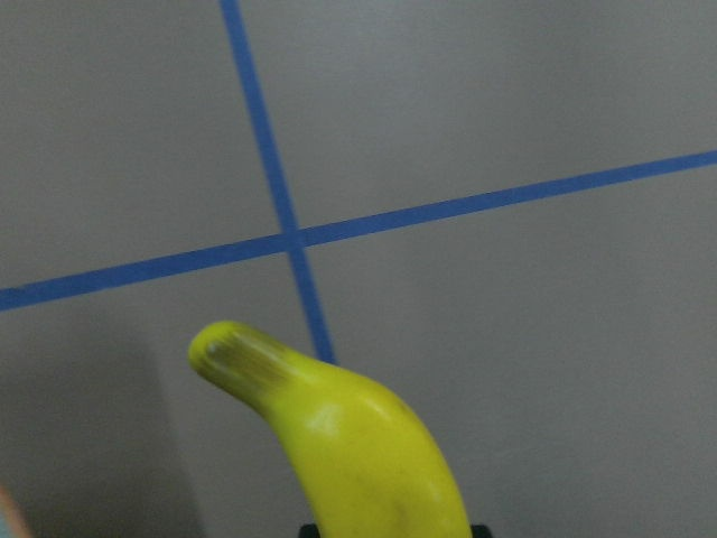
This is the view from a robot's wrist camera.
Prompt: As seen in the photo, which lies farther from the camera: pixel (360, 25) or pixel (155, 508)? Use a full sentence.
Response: Checking pixel (360, 25) against pixel (155, 508), the farther from the camera turns out to be pixel (360, 25).

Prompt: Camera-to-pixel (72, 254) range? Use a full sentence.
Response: Pixel (72, 254) sits 10.0 inches from the camera.

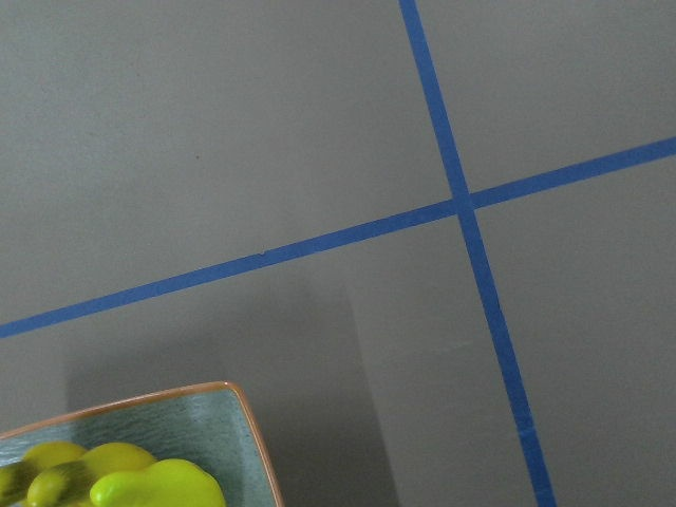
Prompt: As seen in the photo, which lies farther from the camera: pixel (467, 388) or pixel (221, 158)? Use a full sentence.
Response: Checking pixel (467, 388) against pixel (221, 158), the farther from the camera turns out to be pixel (221, 158).

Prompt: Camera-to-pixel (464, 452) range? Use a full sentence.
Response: Pixel (464, 452) sits 11.4 inches from the camera.

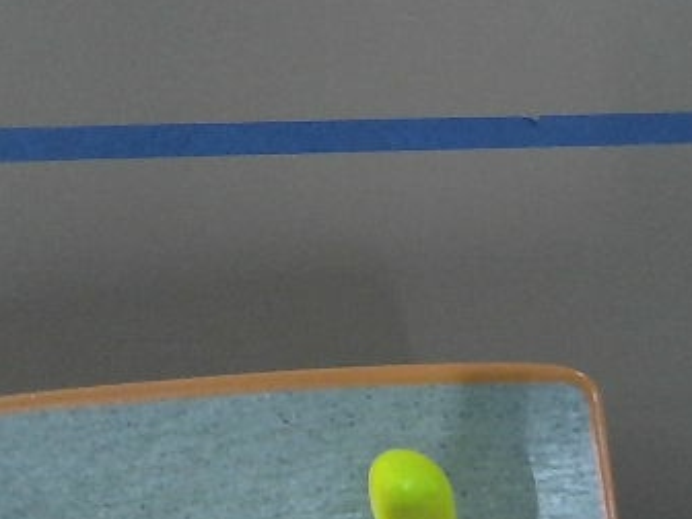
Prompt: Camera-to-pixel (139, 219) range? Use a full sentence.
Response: Pixel (139, 219) sits 11.5 inches from the camera.

